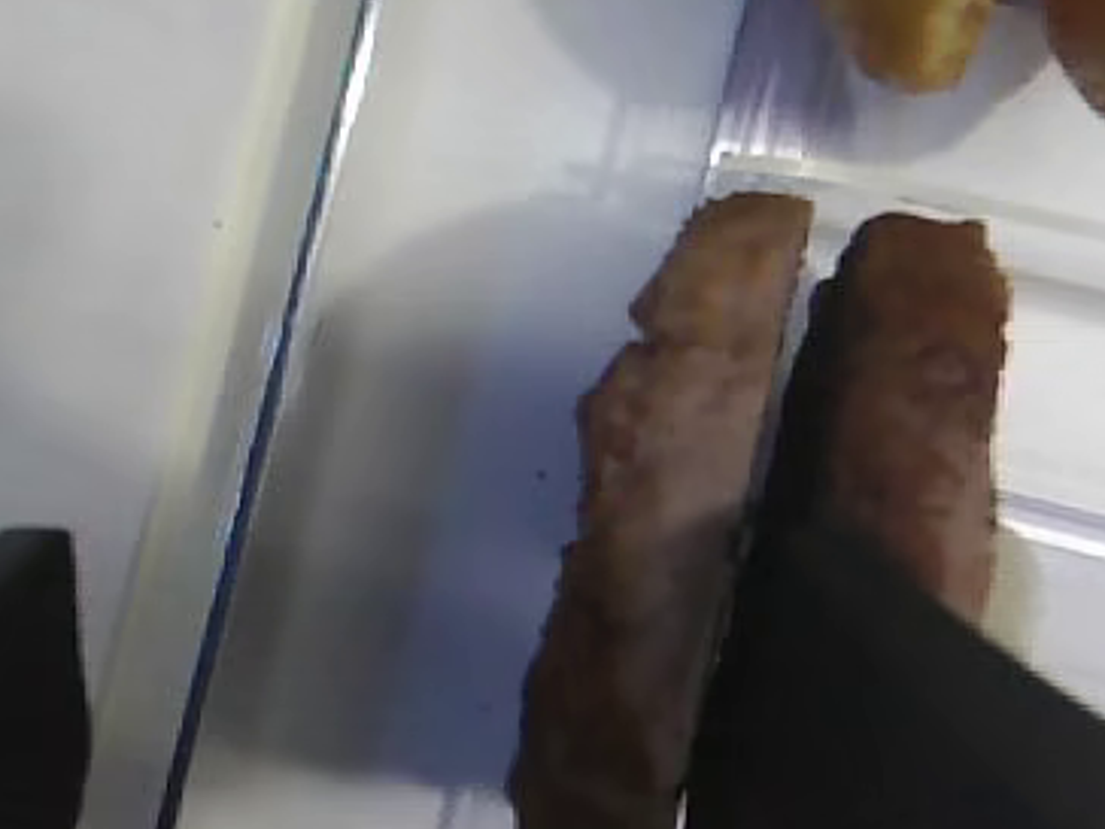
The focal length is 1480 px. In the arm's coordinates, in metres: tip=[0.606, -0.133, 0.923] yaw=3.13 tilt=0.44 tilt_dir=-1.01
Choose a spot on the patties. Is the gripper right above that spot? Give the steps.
Patties: at (751, 602)
Going straight down, the gripper lands at: (601, 454)
Gap right in the image ≈ 0.025 m
Gap up in the image ≈ -0.002 m
Image right, in the arm's axes = (cos(yaw), sin(yaw)) = (cos(3.13), sin(3.13)) = (-1.000, 0.012)
Image up, in the arm's axes = (-sin(yaw), cos(yaw)) = (-0.012, -1.000)
Move = gap right × image right + gap up × image up = 0.025 × (-1.000, 0.012) + (-0.002) × (-0.012, -1.000) = (-0.025, 0.002) m
New position = tip + move = (0.606, -0.133) + (-0.025, 0.002) = (0.581, -0.131) m
Distance to move = √((-0.025)² + 0.002²) = 0.025 m
Lined up (within 0.02 m)? 0.025 ≥ 0.02, so no
